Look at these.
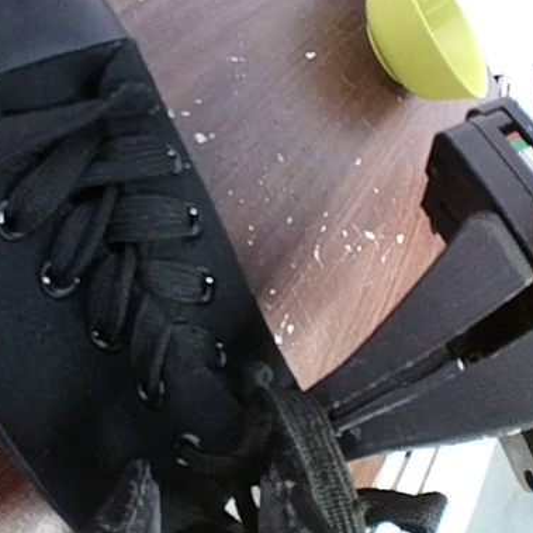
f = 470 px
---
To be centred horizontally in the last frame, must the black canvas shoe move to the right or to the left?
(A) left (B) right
(B)

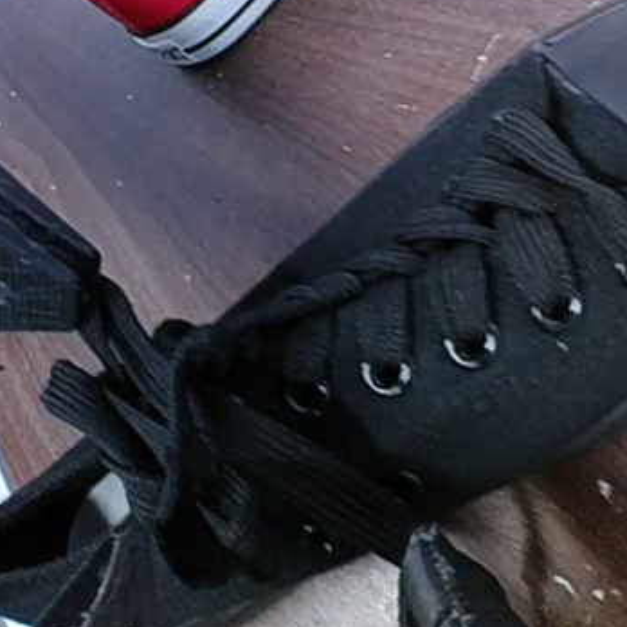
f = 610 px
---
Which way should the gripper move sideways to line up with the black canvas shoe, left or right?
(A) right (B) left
(A)

